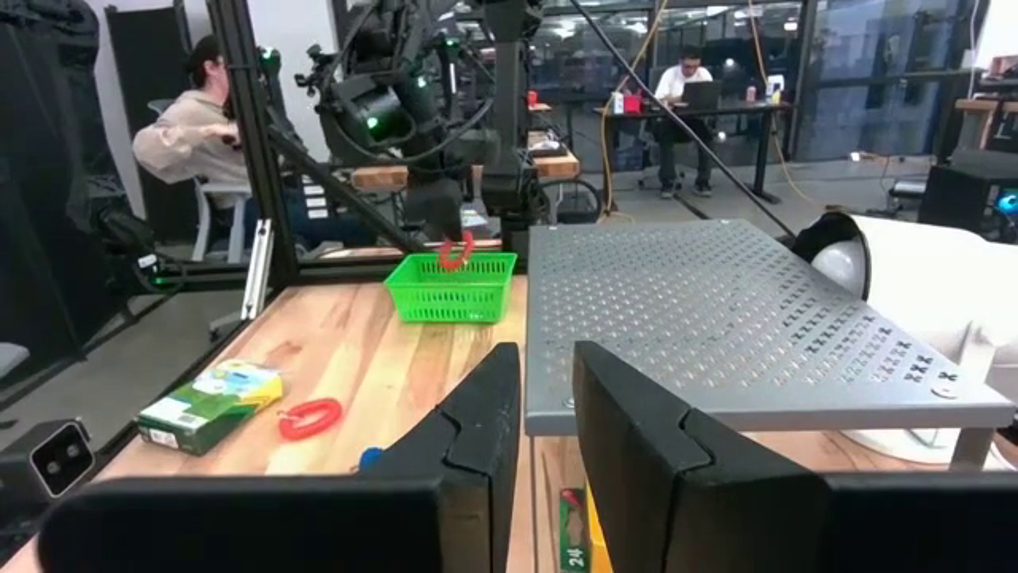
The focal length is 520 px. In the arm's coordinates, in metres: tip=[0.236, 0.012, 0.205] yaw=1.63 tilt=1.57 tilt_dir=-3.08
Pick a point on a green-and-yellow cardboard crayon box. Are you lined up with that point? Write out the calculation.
Green-and-yellow cardboard crayon box: at (193, 419)
Spot straight below the gripper: below the picture
Error right in the picture ≈ -0.293 m
Error up in the picture ≈ 0.265 m
Picture right, in the arm's axes = (cos(yaw), sin(yaw)) = (cos(1.63), sin(1.63)) = (-0.059, 0.998)
Picture up, in the arm's axes = (-sin(yaw), cos(yaw)) = (-0.998, -0.059)
Move = error right · picture right + error up · picture up = -0.293 · (-0.059, 0.998) + 0.265 · (-0.998, -0.059) = (-0.247, -0.308) m
Target = tip + move = (0.236, 0.012) + (-0.247, -0.308) = (-0.011, -0.296) m
Length of the move = √((-0.247)² + (-0.308)²) = 0.395 m
Lined up (within 0.02 m)? 0.395 ≥ 0.02, so no
